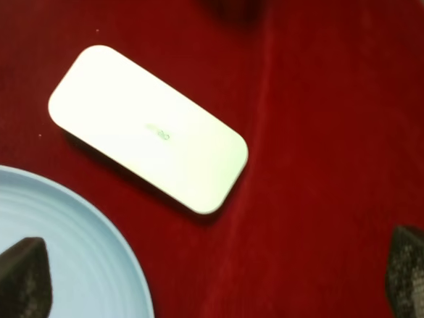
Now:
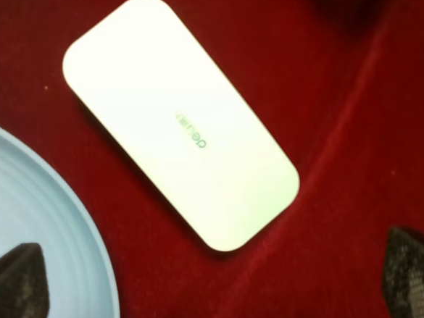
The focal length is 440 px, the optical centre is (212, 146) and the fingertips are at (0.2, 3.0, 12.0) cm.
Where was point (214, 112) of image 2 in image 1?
[169, 113]
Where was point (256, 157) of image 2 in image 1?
[209, 135]
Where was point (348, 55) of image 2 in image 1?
[251, 45]
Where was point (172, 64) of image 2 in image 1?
[128, 88]
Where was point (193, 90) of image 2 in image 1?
[149, 102]
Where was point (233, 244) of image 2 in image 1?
[212, 203]
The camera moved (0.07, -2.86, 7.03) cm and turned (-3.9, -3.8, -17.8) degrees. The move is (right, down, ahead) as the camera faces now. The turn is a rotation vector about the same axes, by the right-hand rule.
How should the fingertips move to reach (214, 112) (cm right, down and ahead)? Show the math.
Match in image 1: (169, 113)
Lens distortion: small
With the camera's turn undone = (169, 113) rotated by (3.9, 3.8, 17.8) degrees = (214, 76)
Disparity in y = 76 - 112 = -36 px
Pixels from centre = 76 - 146 = -70 px
Depth = (focal length × move down - pixels from centre × move ahead) / disparity = (440 × (-2.86) - (-70) × 7.03) / (-36) = (-1258.4 - (-492.1)) / (-36) = -766.3 / (-36) = 21.3 cm
Right of the camera = (x - centre x) × depth / focal length = (214 - 212) × 21.3 / 440 = 0.1 cm
Down from the camera = (y - centre y) × depth / focal length = (112 - 146) × 21.3 / 440 = -1.6 cm
Offset = (right, down, depth) - fingertips = (0.1, -1.6, 21.3) - (0.2, 3.0, 12.0) = (-0.1, -4.6, 9.3) cm
Between the fingers? no
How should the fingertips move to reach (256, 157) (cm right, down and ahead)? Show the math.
Match in image 1: (209, 135)
Lens distortion: small
With the camera's turn undone = (209, 135) rotated by (3.9, 3.8, 17.8) degrees = (246, 109)
Disparity in y = 109 - 157 = -48 px
Pixels from centre = 109 - 146 = -37 px
Depth = (focal length × move down - pixels from centre × move ahead) / disparity = (440 × (-2.86) - (-37) × 7.03) / (-48) = (-1258.4 - (-260.11)) / (-48) = -998.29 / (-48) = 20.8 cm
Right of the camera = (x - centre x) × depth / focal length = (256 - 212) × 20.8 / 440 = 2.1 cm
Down from the camera = (y - centre y) × depth / focal length = (157 - 146) × 20.8 / 440 = 0.5 cm
Offset = (right, down, depth) - fingertips = (2.1, 0.5, 20.8) - (0.2, 3.0, 12.0) = (1.9, -2.5, 8.8) cm
Between the fingers? no
